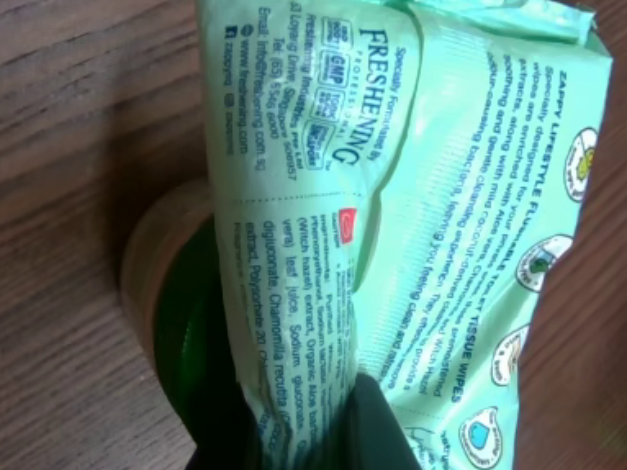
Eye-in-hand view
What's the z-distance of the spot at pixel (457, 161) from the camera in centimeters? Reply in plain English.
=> Somewhere near 10.0 cm.
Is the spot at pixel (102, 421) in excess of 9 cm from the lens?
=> Yes.
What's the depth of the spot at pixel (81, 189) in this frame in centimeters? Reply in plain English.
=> Looks like 16.1 cm.
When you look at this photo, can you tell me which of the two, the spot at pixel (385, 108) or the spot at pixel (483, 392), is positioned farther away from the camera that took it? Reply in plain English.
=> Farther: the spot at pixel (483, 392)
